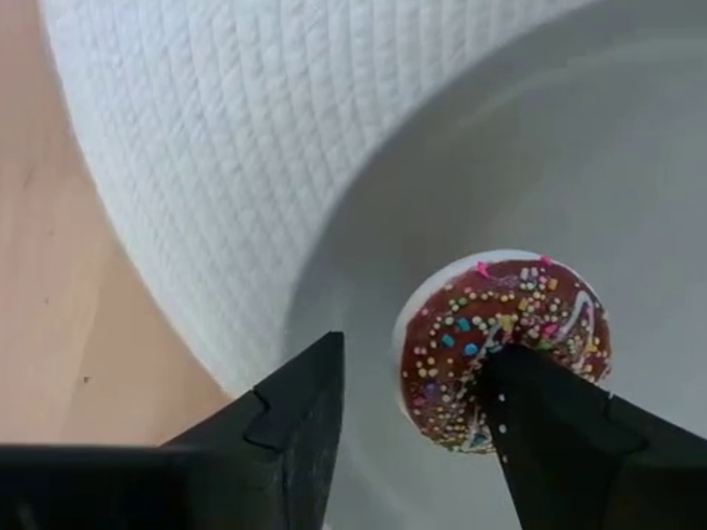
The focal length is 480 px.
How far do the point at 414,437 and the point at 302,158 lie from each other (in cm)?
9.3

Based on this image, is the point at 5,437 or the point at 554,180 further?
the point at 5,437

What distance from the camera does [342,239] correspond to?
127mm

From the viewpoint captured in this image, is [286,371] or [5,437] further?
[5,437]

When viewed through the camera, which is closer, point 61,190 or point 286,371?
point 286,371

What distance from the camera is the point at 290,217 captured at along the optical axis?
0.423 ft

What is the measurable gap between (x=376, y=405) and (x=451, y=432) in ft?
0.147

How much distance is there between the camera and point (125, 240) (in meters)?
0.131

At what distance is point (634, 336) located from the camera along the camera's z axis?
0.462 feet

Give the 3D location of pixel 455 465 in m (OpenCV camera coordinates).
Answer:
(0.034, 0.066, 0.155)

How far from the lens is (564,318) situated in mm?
95

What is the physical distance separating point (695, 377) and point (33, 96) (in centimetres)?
20.5

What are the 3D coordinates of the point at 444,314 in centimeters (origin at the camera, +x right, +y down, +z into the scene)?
(1.8, 1.0, 9.3)

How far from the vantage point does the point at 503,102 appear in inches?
4.49

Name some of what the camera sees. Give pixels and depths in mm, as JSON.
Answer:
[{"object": "small brown sprinkled donut", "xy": [449, 342], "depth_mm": 94}]

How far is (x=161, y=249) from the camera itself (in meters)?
0.132

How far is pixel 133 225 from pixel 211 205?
23 millimetres

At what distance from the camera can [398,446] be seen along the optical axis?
0.149 meters
